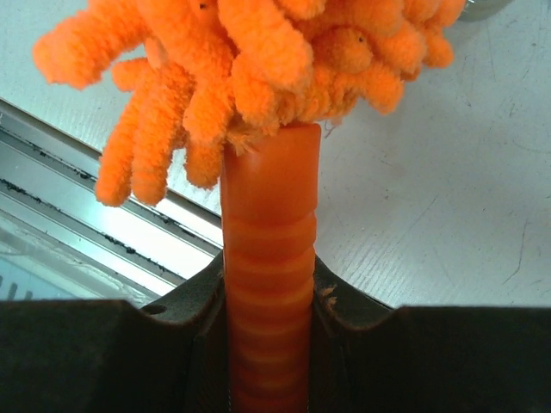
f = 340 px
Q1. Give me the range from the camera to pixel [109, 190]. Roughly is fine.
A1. ~7 cm

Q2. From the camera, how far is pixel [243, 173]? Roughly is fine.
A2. ~8 cm

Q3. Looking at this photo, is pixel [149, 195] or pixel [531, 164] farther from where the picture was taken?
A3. Pixel [531, 164]

